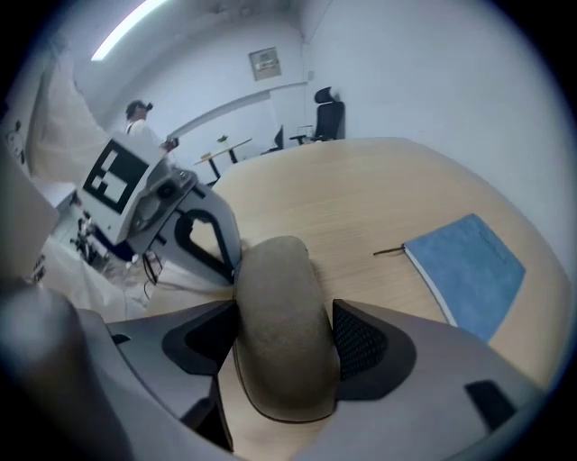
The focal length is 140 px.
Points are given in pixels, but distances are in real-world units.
For the log: distance between pixel (259, 122) and pixel (323, 123)?
=> 44.0 inches
For this image, determine the depth of pixel (387, 134).
=> 26.0 inches
I want to know how far pixel (323, 123) is from the camera.
=> 50.8 inches
